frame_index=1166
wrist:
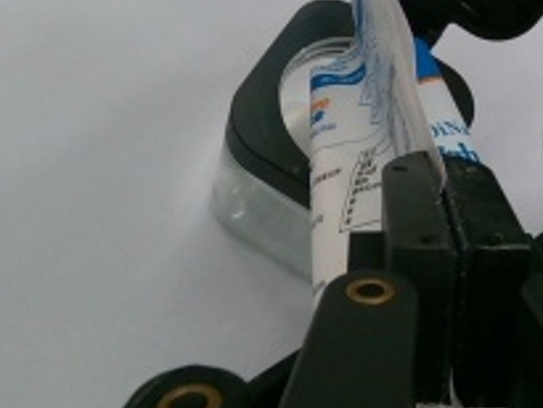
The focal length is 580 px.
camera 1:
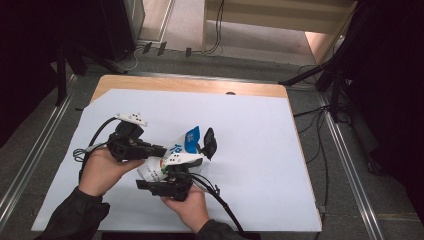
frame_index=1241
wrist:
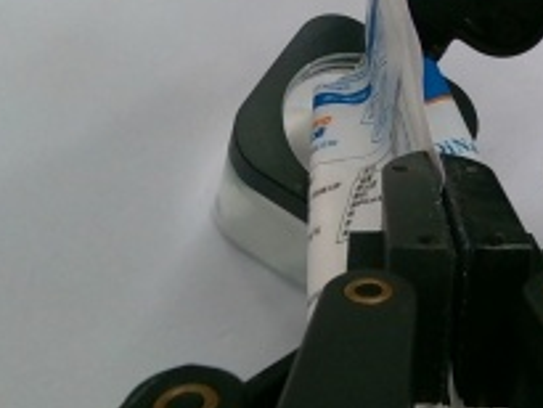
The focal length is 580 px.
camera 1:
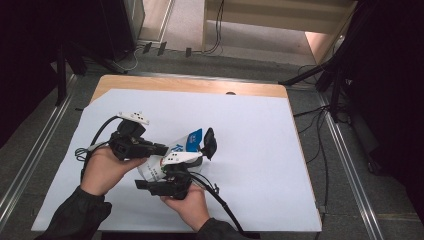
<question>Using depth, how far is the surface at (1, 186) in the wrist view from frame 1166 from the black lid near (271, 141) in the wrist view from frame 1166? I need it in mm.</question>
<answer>approx 121 mm</answer>
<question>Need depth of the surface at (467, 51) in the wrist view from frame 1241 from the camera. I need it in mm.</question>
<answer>The surface at (467, 51) in the wrist view from frame 1241 sits about 318 mm away.</answer>
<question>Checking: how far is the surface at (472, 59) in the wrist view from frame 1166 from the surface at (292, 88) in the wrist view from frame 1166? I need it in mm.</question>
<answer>approx 172 mm</answer>
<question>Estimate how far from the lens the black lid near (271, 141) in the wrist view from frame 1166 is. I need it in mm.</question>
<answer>It's 179 mm away.</answer>
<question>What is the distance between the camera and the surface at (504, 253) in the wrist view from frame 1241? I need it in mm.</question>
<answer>It's about 77 mm away.</answer>
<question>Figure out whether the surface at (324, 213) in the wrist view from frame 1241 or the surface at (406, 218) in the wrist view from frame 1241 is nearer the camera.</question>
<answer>The surface at (406, 218) in the wrist view from frame 1241, it seems.</answer>
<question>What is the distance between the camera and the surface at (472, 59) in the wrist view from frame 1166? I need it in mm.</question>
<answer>It's 315 mm away.</answer>
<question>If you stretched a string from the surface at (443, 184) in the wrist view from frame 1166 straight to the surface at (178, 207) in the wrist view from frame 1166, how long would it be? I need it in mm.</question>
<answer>Roughly 169 mm.</answer>
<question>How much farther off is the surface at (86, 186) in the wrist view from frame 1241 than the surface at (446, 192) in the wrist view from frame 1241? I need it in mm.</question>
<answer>154 mm behind.</answer>
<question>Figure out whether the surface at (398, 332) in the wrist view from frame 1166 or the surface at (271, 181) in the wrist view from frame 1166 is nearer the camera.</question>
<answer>The closer one is the surface at (398, 332) in the wrist view from frame 1166.</answer>
